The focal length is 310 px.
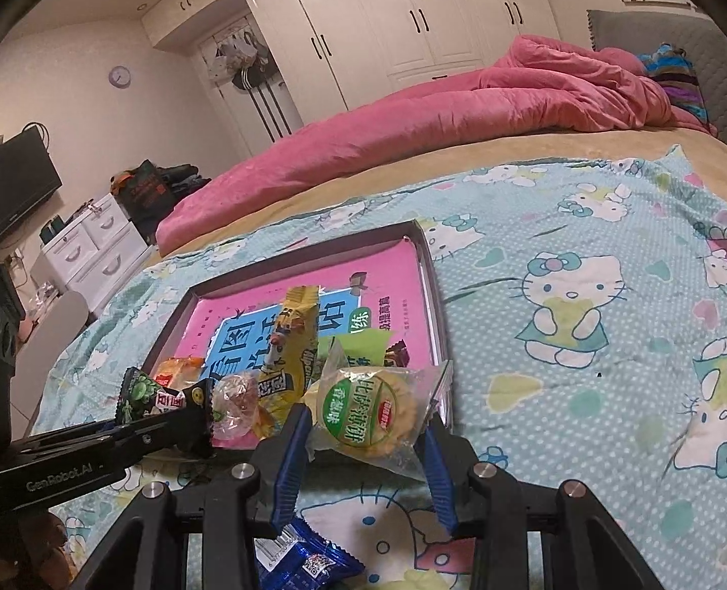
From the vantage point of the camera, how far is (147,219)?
5.126 feet

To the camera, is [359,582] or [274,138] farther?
[274,138]

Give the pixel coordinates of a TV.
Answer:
(4, 200)

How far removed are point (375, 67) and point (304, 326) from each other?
8.618 ft

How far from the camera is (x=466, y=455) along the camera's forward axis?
0.080m

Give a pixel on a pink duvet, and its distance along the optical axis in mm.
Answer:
(419, 124), 578 mm

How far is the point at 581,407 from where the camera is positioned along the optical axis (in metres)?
0.138

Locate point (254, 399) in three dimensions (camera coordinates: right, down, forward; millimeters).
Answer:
(-76, 71, 198)

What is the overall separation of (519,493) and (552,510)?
0.013 m

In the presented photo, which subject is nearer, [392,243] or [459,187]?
[392,243]

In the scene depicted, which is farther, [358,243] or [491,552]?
[358,243]

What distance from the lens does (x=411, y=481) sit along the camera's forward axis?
15.0 cm

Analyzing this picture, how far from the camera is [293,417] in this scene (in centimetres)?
10.2

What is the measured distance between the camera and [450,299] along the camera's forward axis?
0.817 ft

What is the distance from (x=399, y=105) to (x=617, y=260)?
59.2cm

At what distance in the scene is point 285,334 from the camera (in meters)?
0.181

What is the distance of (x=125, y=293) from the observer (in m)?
0.514

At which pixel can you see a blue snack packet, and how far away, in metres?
[298,574], 0.105 metres

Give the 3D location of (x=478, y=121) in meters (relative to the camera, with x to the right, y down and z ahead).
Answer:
(0.243, -0.382, 0.562)

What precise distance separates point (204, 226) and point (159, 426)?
629 millimetres
